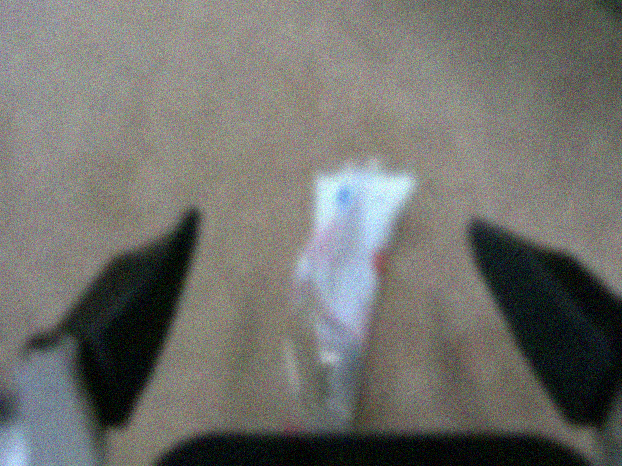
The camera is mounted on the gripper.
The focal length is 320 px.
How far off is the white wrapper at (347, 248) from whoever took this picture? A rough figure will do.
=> 18 centimeters
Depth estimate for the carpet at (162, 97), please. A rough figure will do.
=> 22 centimeters
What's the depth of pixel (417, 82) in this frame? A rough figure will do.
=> 20 centimeters
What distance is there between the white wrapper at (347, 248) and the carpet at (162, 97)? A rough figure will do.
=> 15 centimeters
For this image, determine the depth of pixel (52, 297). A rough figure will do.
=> 20 centimeters
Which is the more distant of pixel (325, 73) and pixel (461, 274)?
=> Pixel (325, 73)
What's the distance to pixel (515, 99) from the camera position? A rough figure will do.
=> 19 centimeters
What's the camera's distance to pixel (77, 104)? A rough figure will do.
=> 22 centimeters
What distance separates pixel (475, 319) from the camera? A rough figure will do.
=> 17 centimeters
